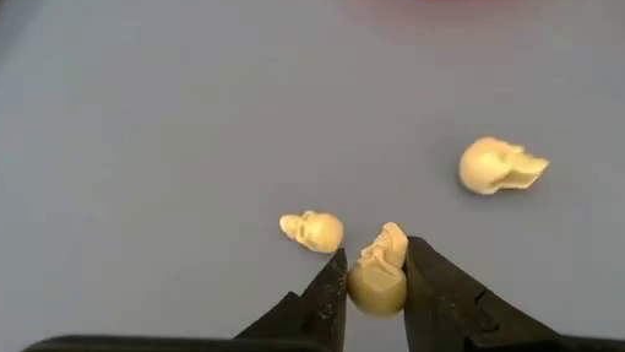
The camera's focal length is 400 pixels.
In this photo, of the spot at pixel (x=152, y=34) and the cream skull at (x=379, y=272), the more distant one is the spot at pixel (x=152, y=34).
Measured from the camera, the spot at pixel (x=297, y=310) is 0.066 metres away.
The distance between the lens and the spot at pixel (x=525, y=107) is 0.183 metres.
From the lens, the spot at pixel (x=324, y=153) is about 0.177 metres away.
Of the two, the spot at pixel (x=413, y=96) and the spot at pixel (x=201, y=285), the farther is the spot at pixel (x=413, y=96).
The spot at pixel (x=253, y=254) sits 0.160 metres from the camera.
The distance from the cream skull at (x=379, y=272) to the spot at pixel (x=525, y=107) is 0.131 metres.
